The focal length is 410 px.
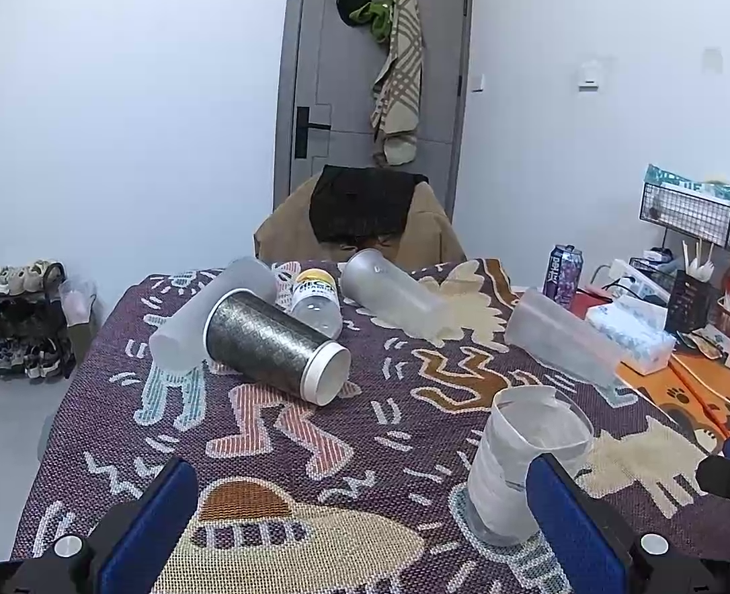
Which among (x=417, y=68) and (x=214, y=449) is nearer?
(x=214, y=449)

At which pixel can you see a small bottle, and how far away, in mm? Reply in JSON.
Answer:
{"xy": [317, 307], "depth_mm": 494}

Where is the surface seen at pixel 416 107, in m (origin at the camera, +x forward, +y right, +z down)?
(1.683, 0.225, -0.841)

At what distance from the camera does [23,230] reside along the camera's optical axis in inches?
56.23

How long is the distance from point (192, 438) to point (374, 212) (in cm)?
91.2

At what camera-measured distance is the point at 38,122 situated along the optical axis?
1.290 meters

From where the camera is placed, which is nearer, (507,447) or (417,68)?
(507,447)

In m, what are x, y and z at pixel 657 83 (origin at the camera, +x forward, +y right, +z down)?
(0.856, 0.839, -0.652)

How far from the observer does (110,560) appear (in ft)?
0.187

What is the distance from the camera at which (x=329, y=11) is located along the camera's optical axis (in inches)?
60.65

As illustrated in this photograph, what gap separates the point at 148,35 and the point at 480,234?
1759 millimetres

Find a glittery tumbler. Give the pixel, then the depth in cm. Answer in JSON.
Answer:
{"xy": [277, 344], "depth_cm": 38.2}

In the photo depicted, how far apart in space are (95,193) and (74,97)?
1.543 ft

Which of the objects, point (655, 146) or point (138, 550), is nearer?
point (138, 550)

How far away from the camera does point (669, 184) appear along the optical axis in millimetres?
748

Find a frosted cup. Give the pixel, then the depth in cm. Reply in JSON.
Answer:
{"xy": [394, 300], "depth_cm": 56.3}

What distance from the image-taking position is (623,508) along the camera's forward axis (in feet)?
0.893

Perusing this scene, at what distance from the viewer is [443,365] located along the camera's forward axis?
1.584ft

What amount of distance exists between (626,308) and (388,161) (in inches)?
54.64

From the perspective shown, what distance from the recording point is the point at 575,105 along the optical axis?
47.25 inches
